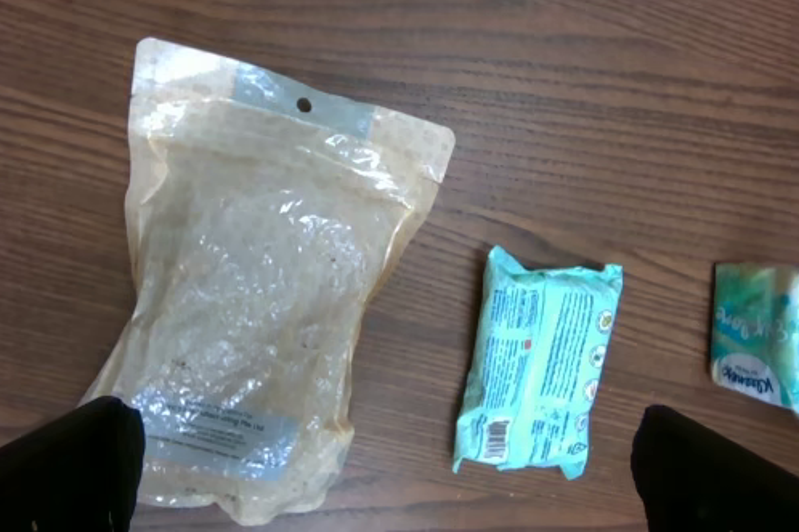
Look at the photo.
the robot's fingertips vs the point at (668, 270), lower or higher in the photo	lower
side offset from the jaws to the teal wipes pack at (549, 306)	right 9 cm
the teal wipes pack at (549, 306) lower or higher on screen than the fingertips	higher
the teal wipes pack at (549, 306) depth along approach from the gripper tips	16 cm
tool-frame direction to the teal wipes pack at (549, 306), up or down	down
